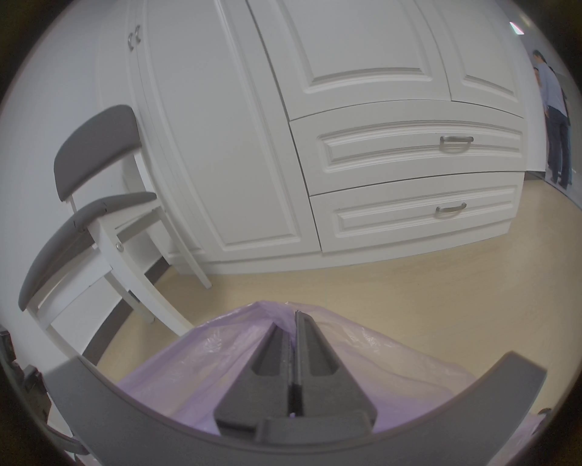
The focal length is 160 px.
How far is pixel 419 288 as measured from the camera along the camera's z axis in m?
0.34

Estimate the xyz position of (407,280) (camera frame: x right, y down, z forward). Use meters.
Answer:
(0.336, 0.135, 0.381)

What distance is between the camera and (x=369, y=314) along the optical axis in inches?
13.50

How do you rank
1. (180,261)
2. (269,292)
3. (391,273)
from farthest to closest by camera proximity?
(180,261)
(269,292)
(391,273)

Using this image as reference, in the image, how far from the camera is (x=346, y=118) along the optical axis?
27.8 cm

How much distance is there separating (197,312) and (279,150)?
614mm

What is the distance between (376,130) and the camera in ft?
0.91

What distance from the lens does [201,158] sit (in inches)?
14.96

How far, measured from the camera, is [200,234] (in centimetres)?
54.0

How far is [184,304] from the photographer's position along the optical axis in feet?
1.82

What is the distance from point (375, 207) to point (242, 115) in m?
0.40

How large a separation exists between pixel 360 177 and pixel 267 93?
11.26 inches

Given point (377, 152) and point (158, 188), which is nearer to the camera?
point (377, 152)

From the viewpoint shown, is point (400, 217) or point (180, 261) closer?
point (400, 217)

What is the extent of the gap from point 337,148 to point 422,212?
28.9cm

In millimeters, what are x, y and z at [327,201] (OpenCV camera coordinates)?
(93, -81, 392)

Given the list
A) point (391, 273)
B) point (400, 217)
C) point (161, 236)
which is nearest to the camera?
point (400, 217)

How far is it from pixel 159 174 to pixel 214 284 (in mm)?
483

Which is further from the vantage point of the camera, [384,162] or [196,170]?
[196,170]

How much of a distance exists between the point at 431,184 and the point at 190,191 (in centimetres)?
69.3

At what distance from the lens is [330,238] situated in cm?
45.0

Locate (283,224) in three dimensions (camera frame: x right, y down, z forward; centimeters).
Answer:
(-2.0, -2.8, 45.3)

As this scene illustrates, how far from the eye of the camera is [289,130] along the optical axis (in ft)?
1.03
